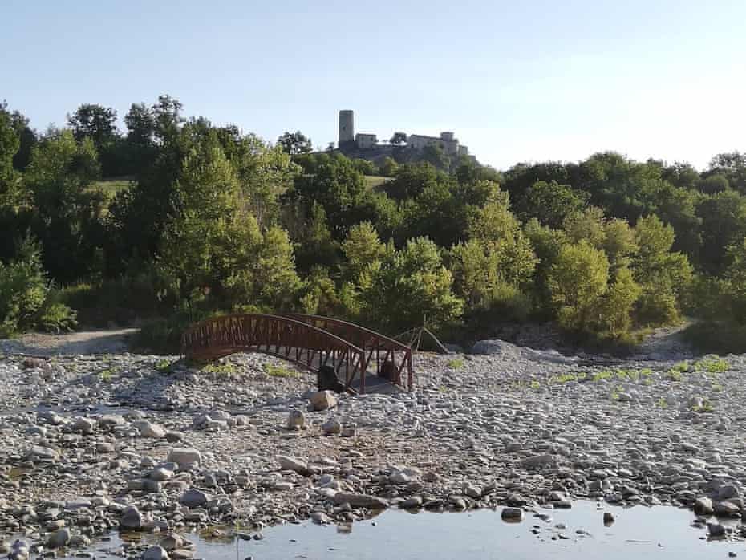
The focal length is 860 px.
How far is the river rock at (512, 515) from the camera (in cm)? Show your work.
Edges: (500, 514), (523, 515)
Physical span ~ 36.2 cm
Span in pixels = sqrt((523 - 500)**2 + (515 - 514)**2) = 23 px
Depth = focal length * physical span / span in pixels = 860 * 36.2 / 23 = 1353.6 cm
